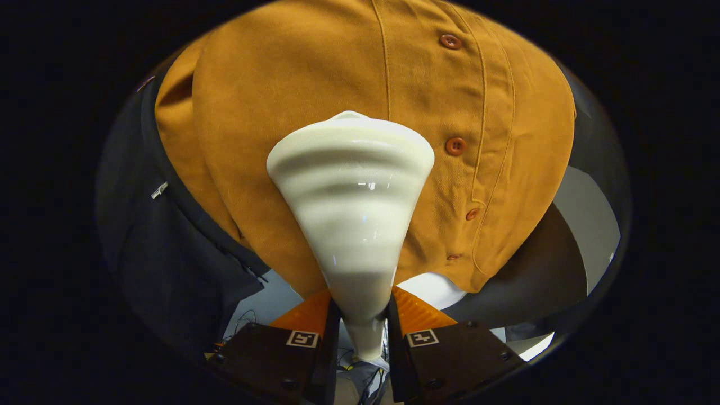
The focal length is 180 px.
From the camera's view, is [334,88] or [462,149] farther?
[462,149]

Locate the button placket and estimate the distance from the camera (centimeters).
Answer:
(456, 145), 11.0 centimeters

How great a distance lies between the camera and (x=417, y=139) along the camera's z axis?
0.337ft

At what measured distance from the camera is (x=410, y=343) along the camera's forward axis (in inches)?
2.30

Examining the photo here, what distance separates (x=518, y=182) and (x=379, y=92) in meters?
0.15

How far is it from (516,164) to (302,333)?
20.7 cm

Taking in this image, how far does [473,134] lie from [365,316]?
163 mm

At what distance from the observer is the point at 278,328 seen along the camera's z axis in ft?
0.21

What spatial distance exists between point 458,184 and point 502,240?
0.418 ft

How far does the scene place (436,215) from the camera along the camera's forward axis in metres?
0.15

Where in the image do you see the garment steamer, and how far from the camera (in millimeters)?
(351, 202), 102 millimeters

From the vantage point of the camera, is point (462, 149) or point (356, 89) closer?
point (356, 89)

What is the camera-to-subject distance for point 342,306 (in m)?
0.11

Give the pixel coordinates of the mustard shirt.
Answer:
[315, 73]

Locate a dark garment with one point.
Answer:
[168,247]

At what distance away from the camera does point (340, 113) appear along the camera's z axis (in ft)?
0.30

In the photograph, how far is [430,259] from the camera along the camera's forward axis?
0.19m

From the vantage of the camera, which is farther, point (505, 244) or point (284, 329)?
point (505, 244)

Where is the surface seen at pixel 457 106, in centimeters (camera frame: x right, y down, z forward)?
(6.0, -7.7, 9.0)

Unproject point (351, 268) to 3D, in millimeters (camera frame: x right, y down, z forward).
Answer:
(-8, 40, 105)

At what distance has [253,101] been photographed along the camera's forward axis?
7.3cm
